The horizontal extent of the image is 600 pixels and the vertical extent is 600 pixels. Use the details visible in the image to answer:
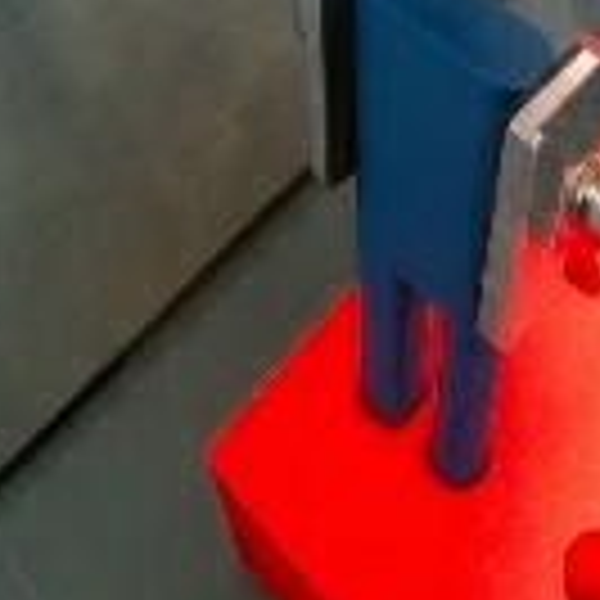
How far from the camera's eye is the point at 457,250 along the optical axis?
0.135 metres

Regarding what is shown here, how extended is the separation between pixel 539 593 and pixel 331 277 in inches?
5.90

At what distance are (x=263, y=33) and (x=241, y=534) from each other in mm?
173

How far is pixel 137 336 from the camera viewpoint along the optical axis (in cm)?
29.4

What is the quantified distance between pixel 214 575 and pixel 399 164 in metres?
0.138

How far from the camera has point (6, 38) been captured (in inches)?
10.79

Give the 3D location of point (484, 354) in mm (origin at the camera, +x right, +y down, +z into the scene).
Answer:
(40, 9, 151)

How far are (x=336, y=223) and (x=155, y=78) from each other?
85mm

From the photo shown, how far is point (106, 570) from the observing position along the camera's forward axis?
24.2 centimetres

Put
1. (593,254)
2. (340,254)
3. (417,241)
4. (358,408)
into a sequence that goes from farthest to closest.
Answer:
(340,254) → (593,254) → (358,408) → (417,241)

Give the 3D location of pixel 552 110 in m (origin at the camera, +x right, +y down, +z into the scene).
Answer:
(0.039, -0.022, 0.106)

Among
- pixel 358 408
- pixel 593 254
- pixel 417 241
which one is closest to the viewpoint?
pixel 417 241

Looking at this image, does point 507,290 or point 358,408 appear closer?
point 507,290

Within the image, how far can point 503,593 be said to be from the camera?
6.58 inches

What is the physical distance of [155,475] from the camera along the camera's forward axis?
258 millimetres

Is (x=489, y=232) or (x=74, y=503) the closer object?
(x=489, y=232)

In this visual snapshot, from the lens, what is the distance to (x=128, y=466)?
0.262m

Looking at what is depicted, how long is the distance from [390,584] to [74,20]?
8.02 inches

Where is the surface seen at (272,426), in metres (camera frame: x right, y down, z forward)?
(-0.007, 0.027, 0.204)

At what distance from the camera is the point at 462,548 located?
17.5 cm

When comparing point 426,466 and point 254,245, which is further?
point 254,245

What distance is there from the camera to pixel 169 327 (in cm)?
29.4

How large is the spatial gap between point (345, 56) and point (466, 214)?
1.33 inches
